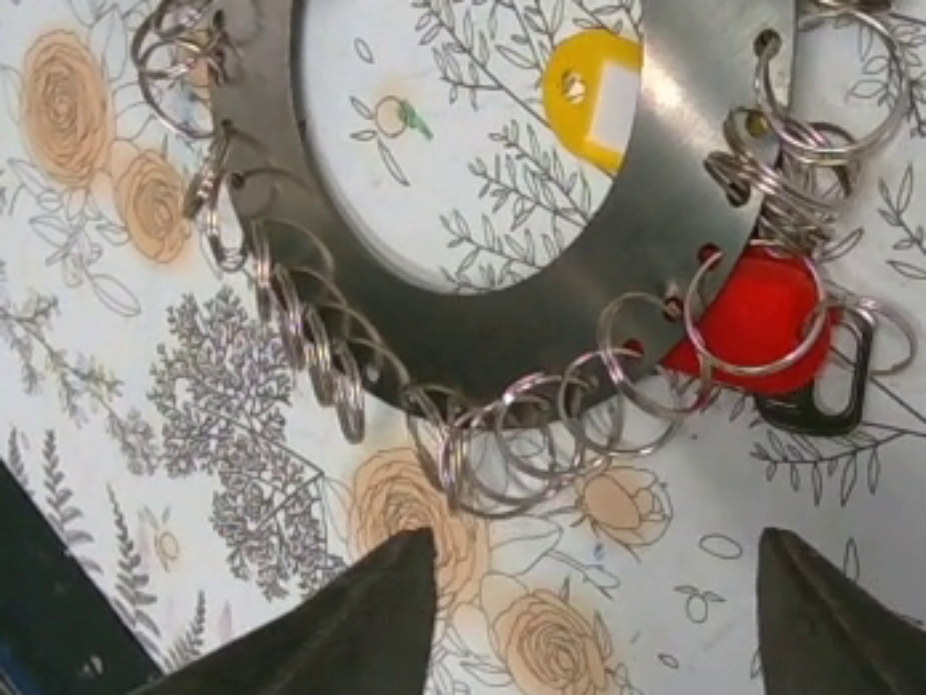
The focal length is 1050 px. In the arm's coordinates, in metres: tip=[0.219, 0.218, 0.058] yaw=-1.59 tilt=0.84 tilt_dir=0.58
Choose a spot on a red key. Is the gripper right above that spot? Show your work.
Red key: pixel (751, 326)
Spot straight below the gripper: (733, 481)
Offset right in the picture ≈ 0.004 m
Offset up in the picture ≈ 0.029 m
Picture right, in the arm's axes = (cos(yaw), sin(yaw)) = (cos(-1.59), sin(-1.59)) = (-0.019, -1.000)
Picture up, in the arm's axes = (-sin(yaw), cos(yaw)) = (1.000, -0.019)
Move = offset right × picture right + offset up × picture up = 0.004 × (-0.019, -1.000) + 0.029 × (1.000, -0.019) = (0.029, -0.005) m
Target = tip + move = (0.219, 0.218) + (0.029, -0.005) = (0.248, 0.213) m
Length of the move = √(0.029² + (-0.005)²) = 0.029 m
Lined up (within 0.02 m)? 0.029 ≥ 0.02, so no
